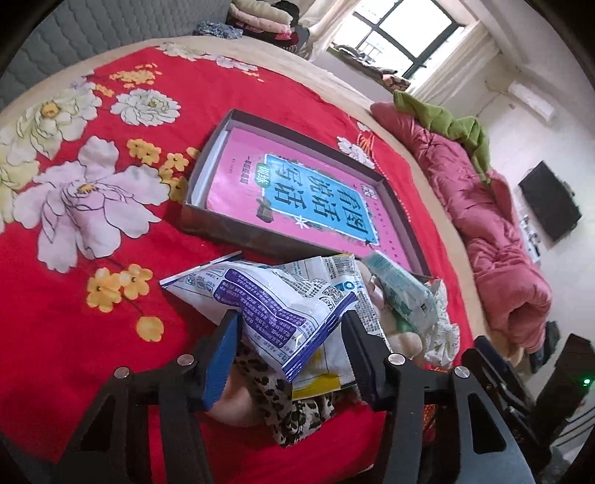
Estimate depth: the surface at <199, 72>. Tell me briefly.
In this image, the depth of the surface at <199, 72> is roughly 0.338 m.
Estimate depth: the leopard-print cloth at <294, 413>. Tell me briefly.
In this image, the depth of the leopard-print cloth at <294, 413> is roughly 0.114 m.
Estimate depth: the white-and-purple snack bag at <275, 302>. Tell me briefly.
In this image, the depth of the white-and-purple snack bag at <275, 302> is roughly 0.109 m.
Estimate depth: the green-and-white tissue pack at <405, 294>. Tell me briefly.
In this image, the depth of the green-and-white tissue pack at <405, 294> is roughly 0.159 m.
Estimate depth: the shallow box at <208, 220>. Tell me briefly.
In this image, the depth of the shallow box at <208, 220> is roughly 0.164 m.
